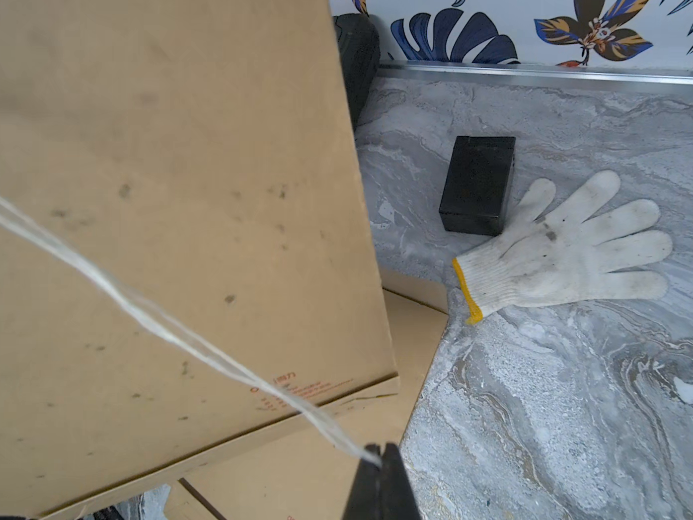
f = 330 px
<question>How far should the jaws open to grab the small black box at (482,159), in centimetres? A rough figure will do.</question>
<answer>Around 7 centimetres across.</answer>
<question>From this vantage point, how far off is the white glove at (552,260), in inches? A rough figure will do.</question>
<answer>Depth: 14 inches.</answer>
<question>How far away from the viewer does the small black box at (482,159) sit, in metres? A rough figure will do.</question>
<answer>0.39 metres from the camera.</answer>
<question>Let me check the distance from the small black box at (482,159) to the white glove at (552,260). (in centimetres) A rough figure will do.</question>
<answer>Best guess: 13 centimetres.</answer>
